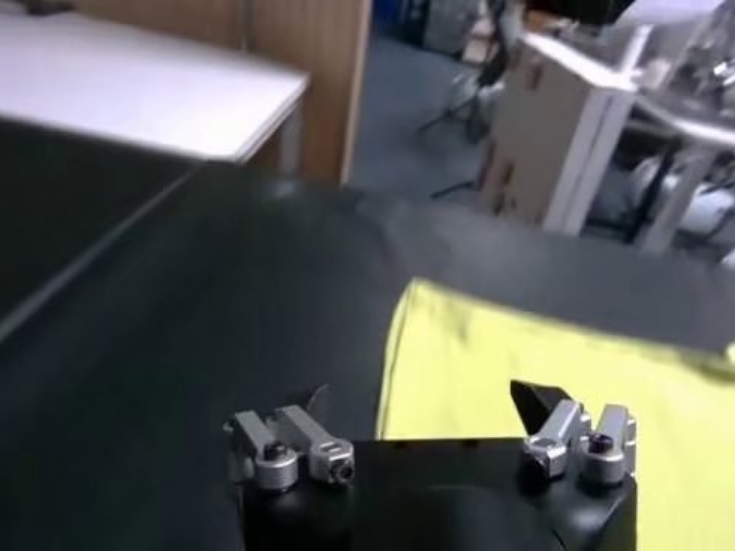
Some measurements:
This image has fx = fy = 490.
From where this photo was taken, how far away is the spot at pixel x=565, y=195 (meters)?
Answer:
1.241 m
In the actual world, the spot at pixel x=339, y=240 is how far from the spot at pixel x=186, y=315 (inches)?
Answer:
7.3 in
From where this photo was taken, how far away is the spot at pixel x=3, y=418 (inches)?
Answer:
11.9 in
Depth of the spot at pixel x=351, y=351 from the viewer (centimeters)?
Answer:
39.7 cm
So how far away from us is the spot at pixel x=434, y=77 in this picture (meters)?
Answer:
4.903 m
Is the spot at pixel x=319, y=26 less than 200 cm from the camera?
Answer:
Yes
